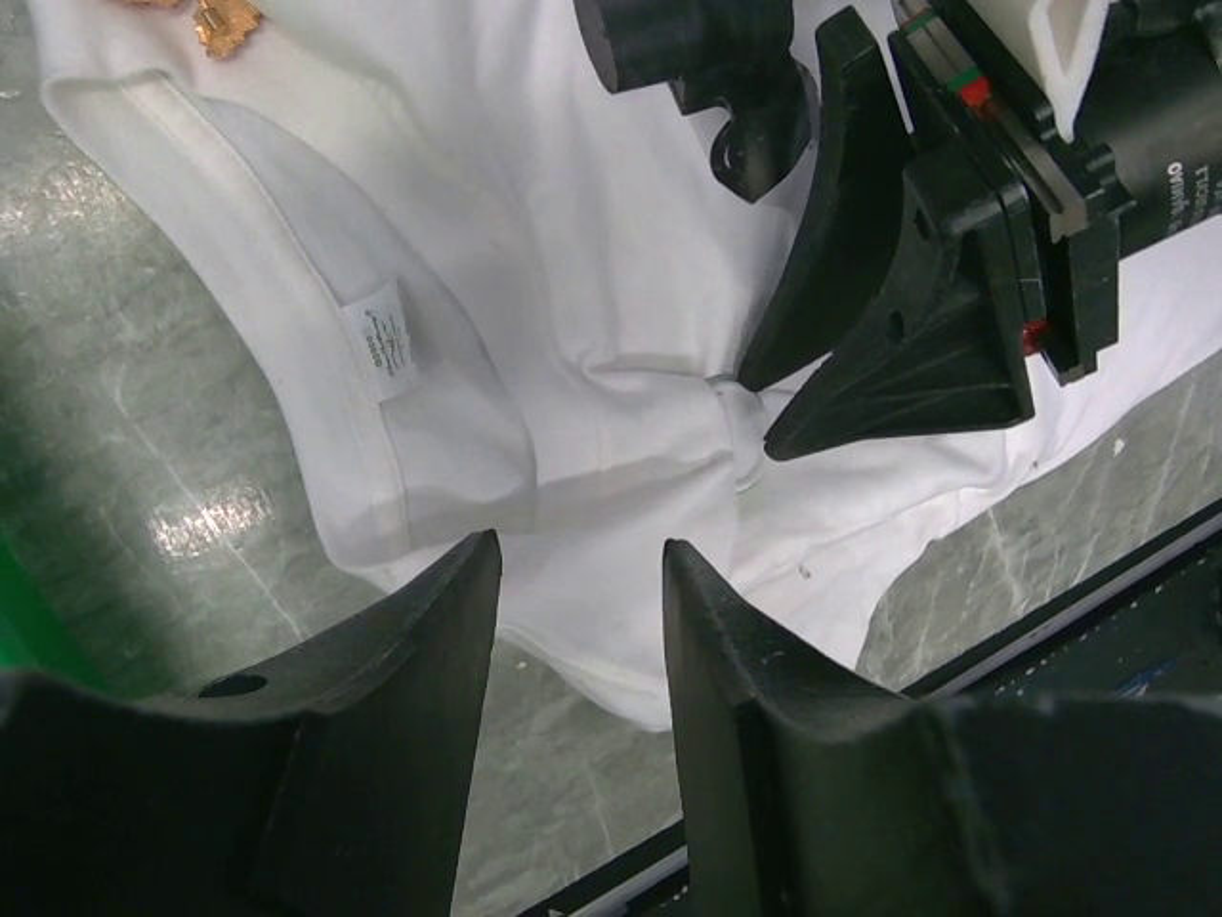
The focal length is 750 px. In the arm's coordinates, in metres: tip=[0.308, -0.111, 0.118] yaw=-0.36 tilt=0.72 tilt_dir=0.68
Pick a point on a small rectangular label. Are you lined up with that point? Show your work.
Small rectangular label: pixel (375, 319)
Going straight down, the gripper lands at: (461, 433)
Gap right in the image ≈ -0.025 m
Gap up in the image ≈ 0.038 m
Image right, in the arm's axes = (cos(yaw), sin(yaw)) = (cos(-0.36), sin(-0.36)) = (0.936, -0.352)
Image up, in the arm's axes = (-sin(yaw), cos(yaw)) = (0.352, 0.936)
Move = gap right * image right + gap up * image up = -0.025 * (0.936, -0.352) + 0.038 * (0.352, 0.936) = (-0.010, 0.044) m
New position = tip + move = (0.308, -0.111) + (-0.010, 0.044) = (0.298, -0.067) m
Length of the move = sqrt((-0.010)^2 + 0.044^2) = 0.045 m
Lined up (within 0.02 m)? 0.045 >= 0.02, so no
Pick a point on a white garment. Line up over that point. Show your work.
White garment: pixel (426, 153)
Going straight down, the gripper lands at: (461, 433)
Gap right in the image ≈ -0.007 m
Gap up in the image ≈ 0.085 m
Image right, in the arm's axes = (cos(yaw), sin(yaw)) = (cos(-0.36), sin(-0.36)) = (0.936, -0.352)
Image up, in the arm's axes = (-sin(yaw), cos(yaw)) = (0.352, 0.936)
Move = gap right * image right + gap up * image up = -0.007 * (0.936, -0.352) + 0.085 * (0.352, 0.936) = (0.023, 0.082) m
New position = tip + move = (0.308, -0.111) + (0.023, 0.082) = (0.331, -0.029) m
Length of the move = sqrt(0.023^2 + 0.082^2) = 0.085 m
Lined up before moving (within 0.02 m)? 0.085 >= 0.02, so no
